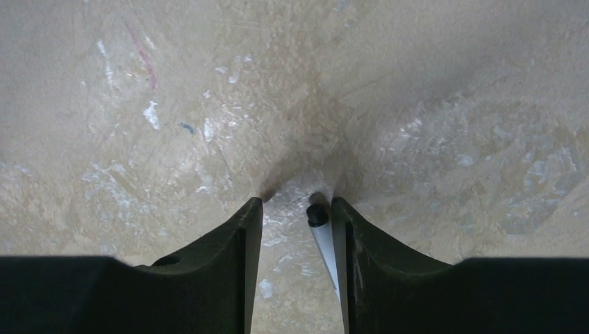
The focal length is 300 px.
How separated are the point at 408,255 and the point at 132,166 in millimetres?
140

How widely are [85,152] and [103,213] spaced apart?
3.8 cm

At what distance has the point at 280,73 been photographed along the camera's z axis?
0.126 meters

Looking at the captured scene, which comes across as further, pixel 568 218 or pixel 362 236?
pixel 568 218

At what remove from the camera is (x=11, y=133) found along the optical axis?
15.2cm

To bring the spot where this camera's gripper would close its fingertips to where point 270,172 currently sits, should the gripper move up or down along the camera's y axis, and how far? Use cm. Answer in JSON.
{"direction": "up", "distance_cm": 2.5}

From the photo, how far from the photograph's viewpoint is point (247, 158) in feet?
0.477

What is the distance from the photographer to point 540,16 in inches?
4.23

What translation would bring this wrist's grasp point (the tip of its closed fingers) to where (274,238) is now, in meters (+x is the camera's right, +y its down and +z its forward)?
(-0.012, 0.011, 0.018)

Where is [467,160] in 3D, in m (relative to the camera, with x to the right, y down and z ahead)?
(0.075, -0.005, 0.135)

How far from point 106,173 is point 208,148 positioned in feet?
0.199

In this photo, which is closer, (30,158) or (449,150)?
(449,150)

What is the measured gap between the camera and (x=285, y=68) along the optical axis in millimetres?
125

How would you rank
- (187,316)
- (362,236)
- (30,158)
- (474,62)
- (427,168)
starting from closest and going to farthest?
(187,316) → (362,236) → (474,62) → (427,168) → (30,158)

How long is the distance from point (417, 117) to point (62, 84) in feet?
0.530

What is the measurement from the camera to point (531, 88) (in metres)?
0.119

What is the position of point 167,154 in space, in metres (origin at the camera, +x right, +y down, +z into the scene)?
(-0.066, -0.009, 0.149)

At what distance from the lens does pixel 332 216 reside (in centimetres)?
14.1

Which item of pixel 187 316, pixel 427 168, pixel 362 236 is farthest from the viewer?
pixel 427 168

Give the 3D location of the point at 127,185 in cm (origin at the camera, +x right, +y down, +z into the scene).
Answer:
(-9.2, 0.7, 16.0)

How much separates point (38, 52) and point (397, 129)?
0.162 metres

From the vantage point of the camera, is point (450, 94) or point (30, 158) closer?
point (450, 94)

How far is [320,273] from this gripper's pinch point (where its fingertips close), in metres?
0.044

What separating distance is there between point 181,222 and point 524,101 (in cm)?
17.3

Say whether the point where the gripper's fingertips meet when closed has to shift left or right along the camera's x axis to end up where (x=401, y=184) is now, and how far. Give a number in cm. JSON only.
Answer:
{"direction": "right", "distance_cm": 5.0}

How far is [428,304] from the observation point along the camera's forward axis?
45mm

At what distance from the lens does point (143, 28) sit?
12.3 cm
